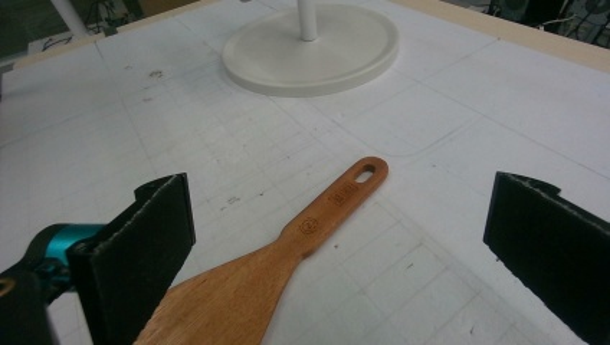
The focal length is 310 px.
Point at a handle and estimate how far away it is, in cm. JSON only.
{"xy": [312, 226], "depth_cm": 19.6}
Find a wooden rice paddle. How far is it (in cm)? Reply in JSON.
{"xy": [215, 311], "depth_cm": 16.9}
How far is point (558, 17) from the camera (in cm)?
132.1
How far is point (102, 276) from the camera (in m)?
0.056
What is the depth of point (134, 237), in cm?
6.5
